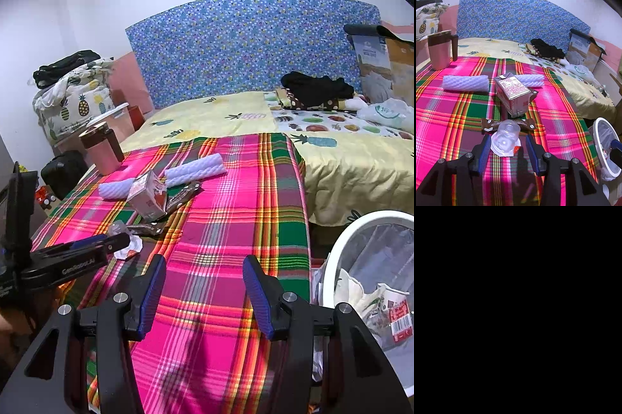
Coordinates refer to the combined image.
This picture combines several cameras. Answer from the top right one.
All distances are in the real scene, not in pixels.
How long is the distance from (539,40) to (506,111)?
109.0cm

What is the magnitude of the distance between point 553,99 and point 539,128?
11.8 centimetres

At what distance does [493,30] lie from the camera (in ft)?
3.190

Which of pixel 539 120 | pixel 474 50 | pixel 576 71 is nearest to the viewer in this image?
pixel 539 120

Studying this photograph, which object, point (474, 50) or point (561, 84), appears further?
point (474, 50)

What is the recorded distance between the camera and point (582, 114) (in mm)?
655

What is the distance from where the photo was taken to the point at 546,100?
0.247 m

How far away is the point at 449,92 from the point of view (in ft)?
0.581

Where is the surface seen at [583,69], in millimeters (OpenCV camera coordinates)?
(730, -389, 882)

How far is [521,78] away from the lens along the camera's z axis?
237mm

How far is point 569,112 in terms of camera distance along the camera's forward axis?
23.9 cm

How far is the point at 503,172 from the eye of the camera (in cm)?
10.5

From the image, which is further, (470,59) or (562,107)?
(470,59)

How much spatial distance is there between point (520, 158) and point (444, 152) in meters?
0.114

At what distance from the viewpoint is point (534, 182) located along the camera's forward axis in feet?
0.336

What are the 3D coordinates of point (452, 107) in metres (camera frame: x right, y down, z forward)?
(-0.125, 0.006, 0.153)

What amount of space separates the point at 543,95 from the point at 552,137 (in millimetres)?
126
